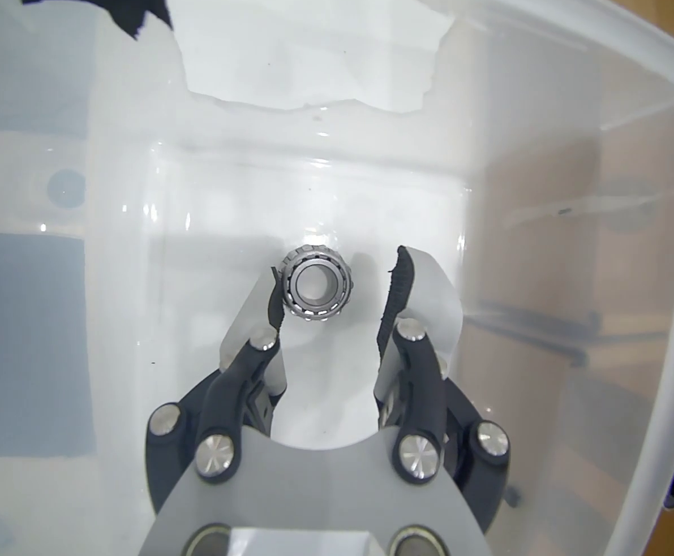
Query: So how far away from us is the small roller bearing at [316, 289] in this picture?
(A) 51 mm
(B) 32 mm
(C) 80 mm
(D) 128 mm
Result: (D)
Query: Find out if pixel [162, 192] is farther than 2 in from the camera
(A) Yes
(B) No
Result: (A)
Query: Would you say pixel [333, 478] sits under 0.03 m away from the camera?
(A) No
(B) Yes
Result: (A)
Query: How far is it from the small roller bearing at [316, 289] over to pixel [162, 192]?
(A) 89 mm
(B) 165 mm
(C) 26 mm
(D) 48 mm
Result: (A)
